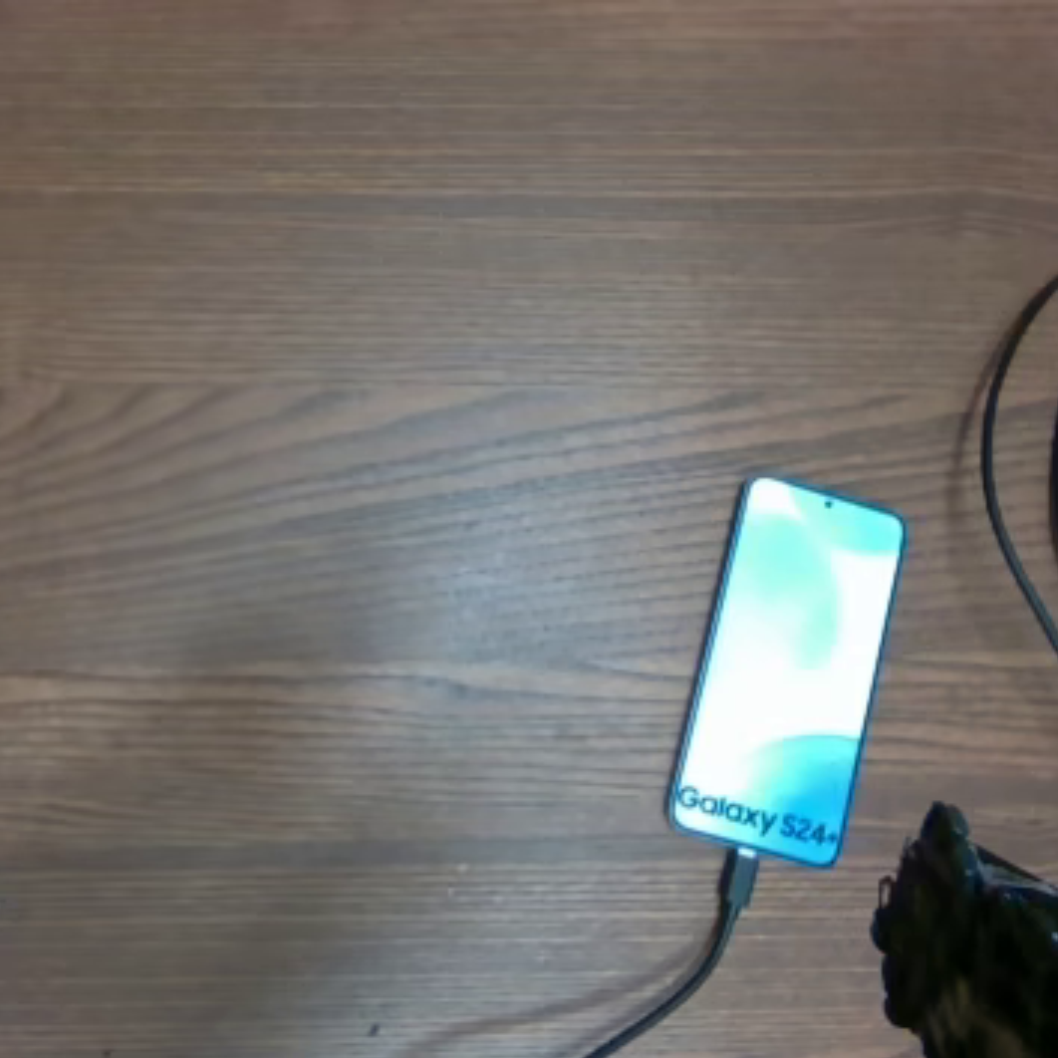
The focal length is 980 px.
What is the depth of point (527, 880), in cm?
40.3
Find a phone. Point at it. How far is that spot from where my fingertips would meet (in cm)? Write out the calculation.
Where the fingertips would meet: at (440, 883), depth ~ 9.5 cm
Phone: at (811, 581), depth ~ 42.3 cm
Forward = object depth - fingertip depth = 42.3 - 9.5 = 32.8 cm
Right of the fingertips ~ 15.8 cm
Down from the fingertips ~ -1.6 cm
Straight-line distance = sqrt(forward**2 + right**2 + down**2) = sqrt(32.8**2 + 15.8**2 + (-1.6)**2) = 36.4 cm
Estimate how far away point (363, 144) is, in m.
0.445
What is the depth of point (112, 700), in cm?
39.9
